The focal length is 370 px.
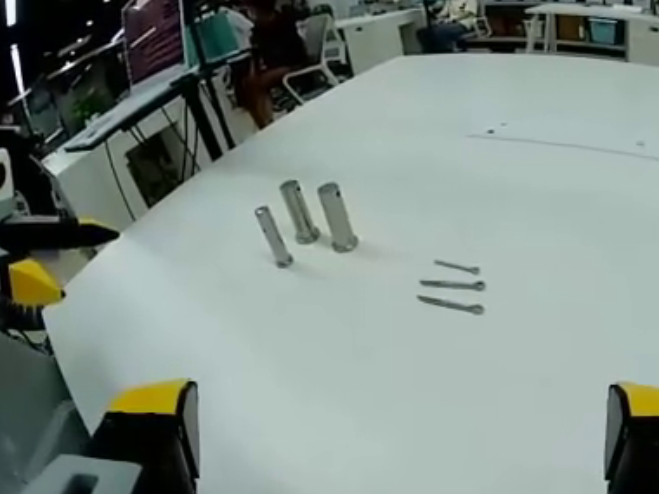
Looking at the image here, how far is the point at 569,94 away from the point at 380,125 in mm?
361

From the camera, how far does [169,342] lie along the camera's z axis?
12.56 inches

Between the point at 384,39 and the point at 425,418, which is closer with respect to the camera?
the point at 425,418

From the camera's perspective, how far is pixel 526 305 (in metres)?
0.238

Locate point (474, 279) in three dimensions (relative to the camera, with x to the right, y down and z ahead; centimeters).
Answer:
(11.4, 2.7, 27.5)

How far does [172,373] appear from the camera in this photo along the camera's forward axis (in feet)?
0.942

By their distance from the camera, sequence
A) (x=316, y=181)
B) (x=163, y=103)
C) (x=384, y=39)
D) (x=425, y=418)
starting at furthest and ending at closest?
(x=384, y=39)
(x=163, y=103)
(x=316, y=181)
(x=425, y=418)

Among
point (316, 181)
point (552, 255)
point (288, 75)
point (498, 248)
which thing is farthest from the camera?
point (288, 75)

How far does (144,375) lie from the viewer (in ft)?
0.961

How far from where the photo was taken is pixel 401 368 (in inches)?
9.22

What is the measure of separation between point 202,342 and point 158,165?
2.426 m

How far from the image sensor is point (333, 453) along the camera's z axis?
20.0 centimetres

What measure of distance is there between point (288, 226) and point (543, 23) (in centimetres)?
490.1

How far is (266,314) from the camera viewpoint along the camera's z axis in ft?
1.027

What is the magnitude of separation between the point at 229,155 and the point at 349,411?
1.889 feet

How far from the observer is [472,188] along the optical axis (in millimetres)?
375

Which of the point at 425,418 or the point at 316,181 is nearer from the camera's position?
the point at 425,418

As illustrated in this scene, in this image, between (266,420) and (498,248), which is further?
(498,248)

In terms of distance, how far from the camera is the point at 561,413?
16.9 cm

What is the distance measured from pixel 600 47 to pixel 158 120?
15.670 ft

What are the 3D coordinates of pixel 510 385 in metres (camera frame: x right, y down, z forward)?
(0.109, 0.088, 0.197)

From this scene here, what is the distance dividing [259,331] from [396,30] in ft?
11.662

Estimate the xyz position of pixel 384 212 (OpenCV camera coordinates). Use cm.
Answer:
(5.8, -3.7, 38.5)
